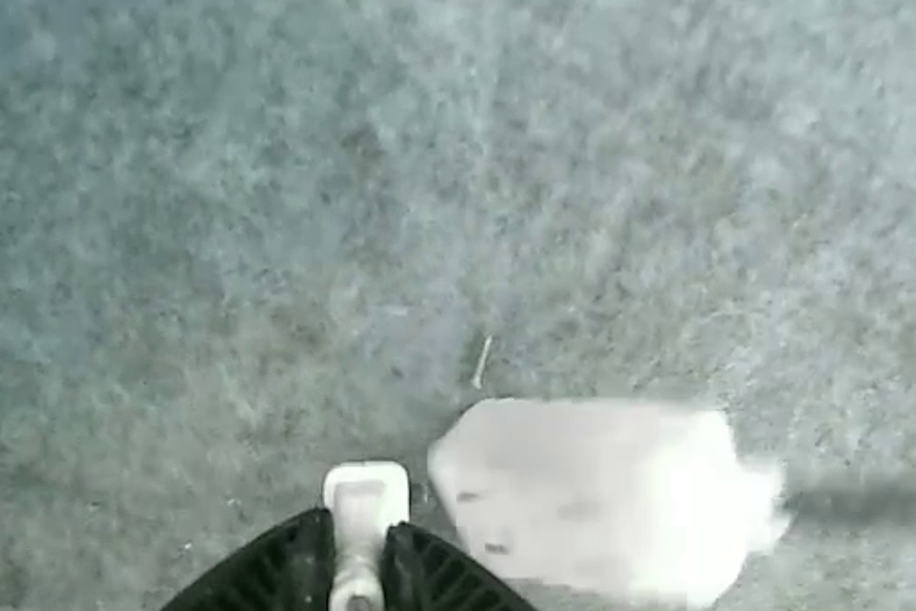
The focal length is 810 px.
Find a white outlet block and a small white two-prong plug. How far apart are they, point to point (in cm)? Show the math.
White outlet block: pixel (595, 498), depth ~ 16.9 cm
Small white two-prong plug: pixel (361, 498), depth ~ 15.5 cm
Offset in the image plane ~ 4.8 cm
Depth offset = 16.9 - 15.5 = 1.4 cm
Distance = sqrt(offset in the image plane**2 + depth offset**2) = sqrt(4.8**2 + 1.4**2) = 5.0 cm
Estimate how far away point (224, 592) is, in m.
0.111
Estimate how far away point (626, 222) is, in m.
0.148
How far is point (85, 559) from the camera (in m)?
0.159
